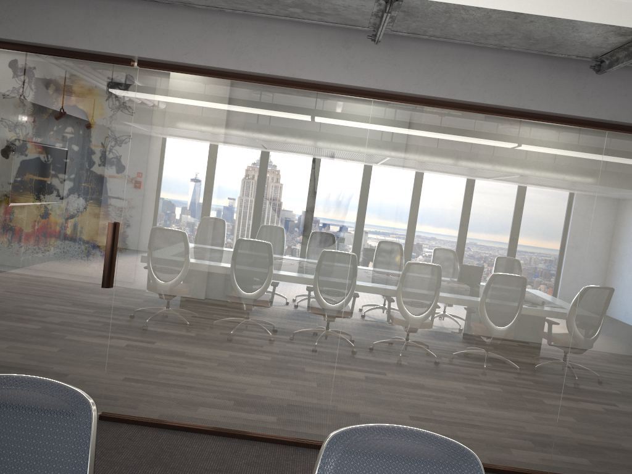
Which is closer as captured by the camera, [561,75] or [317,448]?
[561,75]

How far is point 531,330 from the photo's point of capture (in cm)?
370

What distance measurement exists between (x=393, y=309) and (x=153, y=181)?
1.82 meters

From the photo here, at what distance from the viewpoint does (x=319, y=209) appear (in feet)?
12.0

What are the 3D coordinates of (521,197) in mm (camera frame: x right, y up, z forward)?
(1361, 264, 3631)

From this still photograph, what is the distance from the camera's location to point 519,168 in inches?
142

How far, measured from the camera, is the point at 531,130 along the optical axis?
360 centimetres

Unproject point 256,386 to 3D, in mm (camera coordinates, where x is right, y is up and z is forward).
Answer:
(-407, -1019, 3740)

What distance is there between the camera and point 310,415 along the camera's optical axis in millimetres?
3752

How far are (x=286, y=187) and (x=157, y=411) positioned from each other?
1773 mm

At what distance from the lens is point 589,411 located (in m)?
3.73

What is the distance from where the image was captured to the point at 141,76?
11.8 ft

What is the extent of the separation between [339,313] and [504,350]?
1.15 m

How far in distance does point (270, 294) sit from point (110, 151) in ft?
4.69

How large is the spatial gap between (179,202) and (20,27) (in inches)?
57.8

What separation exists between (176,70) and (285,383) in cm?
220

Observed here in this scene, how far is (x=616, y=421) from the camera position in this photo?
12.3ft

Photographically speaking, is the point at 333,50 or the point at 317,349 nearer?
the point at 333,50

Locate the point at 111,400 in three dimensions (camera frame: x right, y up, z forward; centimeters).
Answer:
(-140, -112, 376)

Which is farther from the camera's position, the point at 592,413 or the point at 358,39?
the point at 592,413

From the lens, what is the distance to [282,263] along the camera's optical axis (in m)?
3.68
